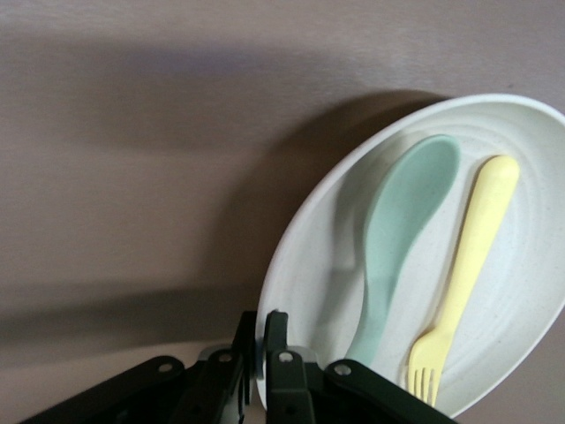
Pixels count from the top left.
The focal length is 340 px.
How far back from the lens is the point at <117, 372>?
14.9 centimetres.
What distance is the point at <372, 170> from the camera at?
14.7 centimetres.
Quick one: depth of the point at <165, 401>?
10.7 centimetres.
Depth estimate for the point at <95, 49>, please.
10.4 centimetres.
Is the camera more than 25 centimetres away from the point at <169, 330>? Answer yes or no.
No.
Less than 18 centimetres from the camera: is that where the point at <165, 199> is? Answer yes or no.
Yes.
